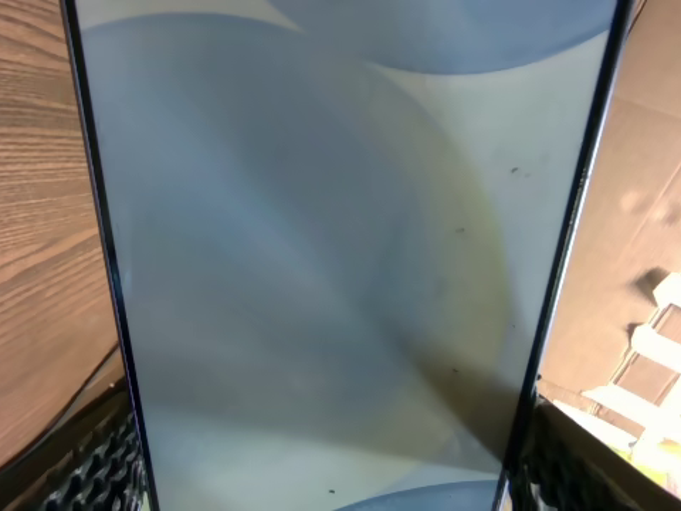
[INFO] sensor-to-pixel (250, 327) distance: 0.081 metres.
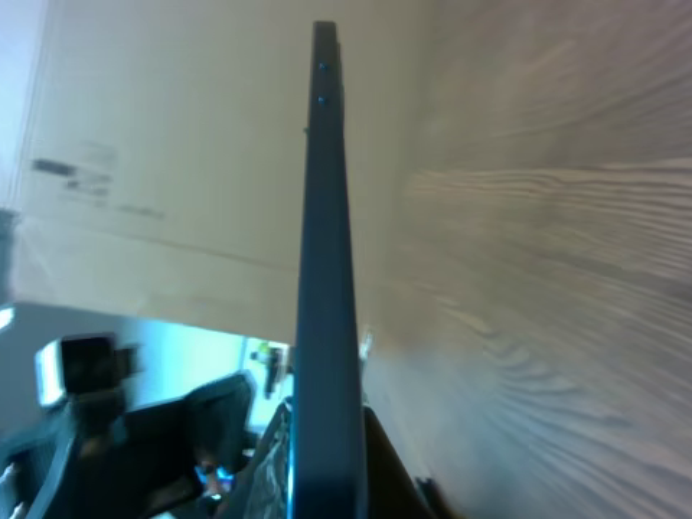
[INFO] sensor-to-pixel (593, 267) distance: 0.347 metres.
